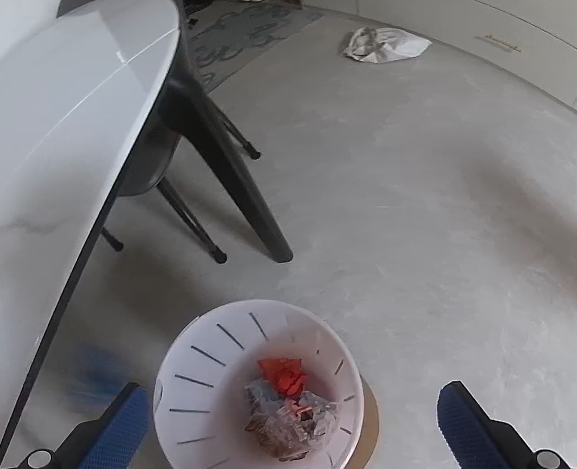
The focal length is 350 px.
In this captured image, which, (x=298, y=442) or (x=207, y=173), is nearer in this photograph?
(x=298, y=442)

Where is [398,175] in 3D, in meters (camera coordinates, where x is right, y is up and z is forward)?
(0.358, 0.200, 1.108)

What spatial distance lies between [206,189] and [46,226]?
984mm

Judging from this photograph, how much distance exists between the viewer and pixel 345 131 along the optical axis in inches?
48.91

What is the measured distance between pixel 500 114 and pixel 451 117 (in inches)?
9.30

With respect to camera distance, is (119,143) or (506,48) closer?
(119,143)

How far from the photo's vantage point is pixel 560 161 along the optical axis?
104.2 centimetres

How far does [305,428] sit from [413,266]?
23.91 inches

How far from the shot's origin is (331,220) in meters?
1.07

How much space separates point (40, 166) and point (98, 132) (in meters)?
0.08

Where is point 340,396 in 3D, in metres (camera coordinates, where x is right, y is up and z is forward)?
(0.081, -0.250, 0.501)

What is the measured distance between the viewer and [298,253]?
40.48 inches

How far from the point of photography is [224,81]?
1.54m

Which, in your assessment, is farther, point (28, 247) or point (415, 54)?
point (415, 54)

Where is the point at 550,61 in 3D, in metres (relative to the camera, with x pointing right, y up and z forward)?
(1.102, 0.806, 1.063)

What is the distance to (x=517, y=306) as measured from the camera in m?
0.83

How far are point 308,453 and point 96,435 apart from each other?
19.89 inches

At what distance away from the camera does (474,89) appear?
127.5 centimetres

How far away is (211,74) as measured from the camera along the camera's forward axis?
1.59m

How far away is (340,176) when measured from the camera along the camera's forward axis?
3.746 feet

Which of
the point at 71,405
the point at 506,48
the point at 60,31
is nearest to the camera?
the point at 60,31

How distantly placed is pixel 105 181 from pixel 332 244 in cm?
82.2

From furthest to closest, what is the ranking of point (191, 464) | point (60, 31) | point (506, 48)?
point (506, 48) > point (60, 31) > point (191, 464)
